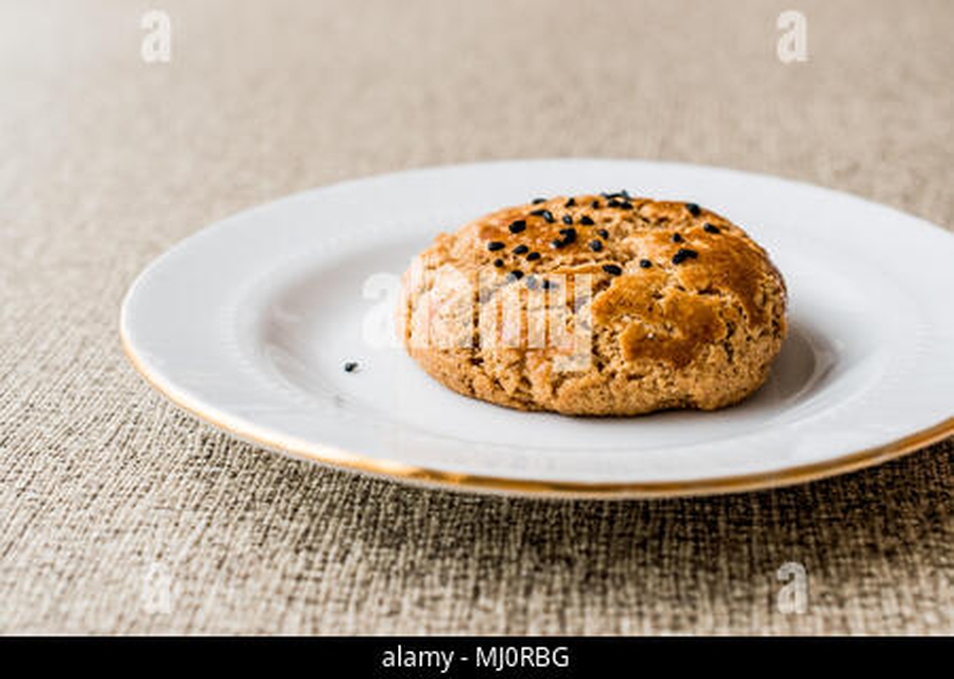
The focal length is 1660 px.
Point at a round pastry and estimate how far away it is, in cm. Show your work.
Position in the image: (596, 306)
Endpoints: (401, 306), (783, 310)
Size in the image = √((783 - 401)² + (310 - 306)²) = 382 px
Real size ≈ 8.3 cm
Depth = focal length × real size / size in the image = 1660 × 8.3 / 382 = 36.1 cm
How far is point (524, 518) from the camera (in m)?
0.332
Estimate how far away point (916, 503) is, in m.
0.336
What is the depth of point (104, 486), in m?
0.349
